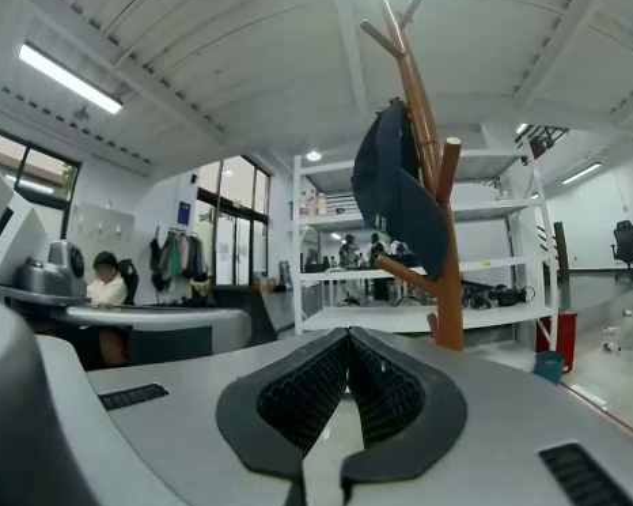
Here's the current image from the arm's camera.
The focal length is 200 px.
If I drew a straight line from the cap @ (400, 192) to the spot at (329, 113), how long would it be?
About 2.37 m.
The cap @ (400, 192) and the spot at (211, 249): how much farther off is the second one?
About 4.62 m.
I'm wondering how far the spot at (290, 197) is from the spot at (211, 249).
About 3.95 m.
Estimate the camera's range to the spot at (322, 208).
About 1.51 m.
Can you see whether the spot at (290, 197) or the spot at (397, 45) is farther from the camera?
The spot at (290, 197).
